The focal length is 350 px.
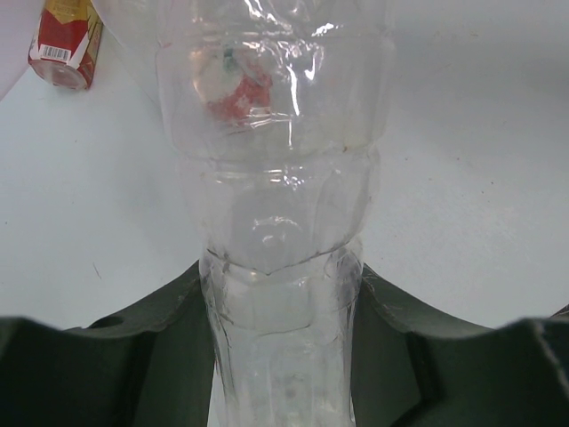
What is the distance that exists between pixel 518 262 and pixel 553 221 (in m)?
0.040

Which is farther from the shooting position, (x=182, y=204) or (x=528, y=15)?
(x=182, y=204)

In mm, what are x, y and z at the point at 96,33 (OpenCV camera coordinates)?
(-274, -262, 494)

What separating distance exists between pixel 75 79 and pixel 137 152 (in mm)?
158

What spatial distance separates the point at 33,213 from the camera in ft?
1.640

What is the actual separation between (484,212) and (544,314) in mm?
86

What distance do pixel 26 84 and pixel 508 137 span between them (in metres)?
0.686

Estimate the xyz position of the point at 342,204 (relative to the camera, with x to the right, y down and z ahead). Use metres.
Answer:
(0.051, -0.011, 0.322)

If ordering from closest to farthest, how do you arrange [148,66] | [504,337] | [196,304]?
[504,337] < [196,304] < [148,66]

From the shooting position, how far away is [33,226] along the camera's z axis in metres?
0.495

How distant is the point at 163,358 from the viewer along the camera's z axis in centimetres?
7.3

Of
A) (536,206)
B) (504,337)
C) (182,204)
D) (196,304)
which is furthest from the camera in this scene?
(182,204)

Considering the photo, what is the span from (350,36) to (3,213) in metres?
0.560

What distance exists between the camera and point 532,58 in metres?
0.285

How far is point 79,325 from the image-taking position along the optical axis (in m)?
0.426

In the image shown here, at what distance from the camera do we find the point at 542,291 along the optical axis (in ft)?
0.844

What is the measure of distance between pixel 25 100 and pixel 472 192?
2.161 ft

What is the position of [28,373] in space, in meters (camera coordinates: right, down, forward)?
(-0.030, 0.018, 0.040)

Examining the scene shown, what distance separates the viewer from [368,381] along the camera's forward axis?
101 mm

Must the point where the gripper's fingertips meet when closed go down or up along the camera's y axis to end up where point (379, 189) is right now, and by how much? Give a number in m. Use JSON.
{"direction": "up", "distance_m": 0.042}

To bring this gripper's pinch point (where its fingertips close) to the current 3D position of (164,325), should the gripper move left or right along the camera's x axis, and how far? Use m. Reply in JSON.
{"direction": "left", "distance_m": 0.025}

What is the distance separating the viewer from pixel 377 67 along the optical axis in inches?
13.23

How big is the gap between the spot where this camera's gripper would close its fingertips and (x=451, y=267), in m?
0.192

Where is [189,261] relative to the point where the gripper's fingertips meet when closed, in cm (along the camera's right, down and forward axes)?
(-10.5, 3.2, 23.1)

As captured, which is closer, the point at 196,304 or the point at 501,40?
the point at 196,304

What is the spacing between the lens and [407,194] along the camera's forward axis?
0.306 m

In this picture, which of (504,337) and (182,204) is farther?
(182,204)
